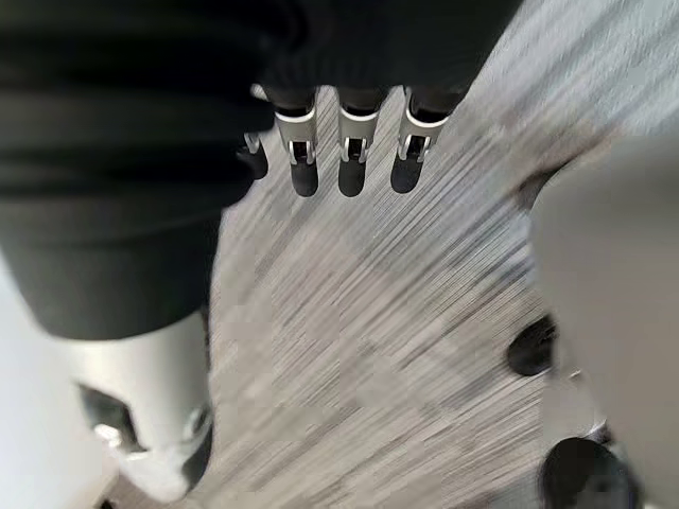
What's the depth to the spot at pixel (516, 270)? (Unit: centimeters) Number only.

52.5

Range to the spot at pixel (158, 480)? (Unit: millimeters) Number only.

78

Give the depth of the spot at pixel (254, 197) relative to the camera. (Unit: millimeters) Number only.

694

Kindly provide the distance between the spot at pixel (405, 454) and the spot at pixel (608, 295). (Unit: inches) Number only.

23.3

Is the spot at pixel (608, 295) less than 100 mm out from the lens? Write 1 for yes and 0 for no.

0

